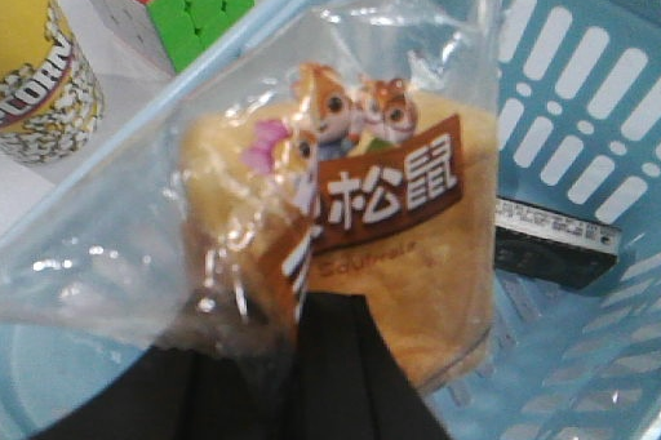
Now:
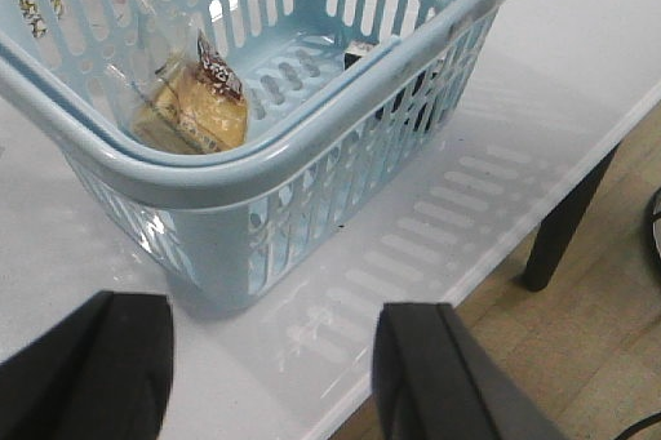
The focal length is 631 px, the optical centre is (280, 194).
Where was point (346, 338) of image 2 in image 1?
out of view
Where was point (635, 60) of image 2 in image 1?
out of view
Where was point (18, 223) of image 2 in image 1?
hidden
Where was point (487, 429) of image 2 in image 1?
on the gripper
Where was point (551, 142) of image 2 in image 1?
out of view
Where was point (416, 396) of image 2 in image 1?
on the gripper
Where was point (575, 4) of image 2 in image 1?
out of view
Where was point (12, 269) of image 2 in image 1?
out of view
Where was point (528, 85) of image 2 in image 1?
out of view
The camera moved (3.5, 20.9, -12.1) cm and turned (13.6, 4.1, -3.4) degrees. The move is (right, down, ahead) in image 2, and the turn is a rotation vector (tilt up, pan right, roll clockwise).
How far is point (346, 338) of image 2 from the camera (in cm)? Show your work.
Match in image 1: out of view, so can't triangulate
Estimated depth ≈ 40.2 cm
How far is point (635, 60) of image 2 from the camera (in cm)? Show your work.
Match in image 1: out of view, so can't triangulate
Estimated depth ≈ 54.6 cm
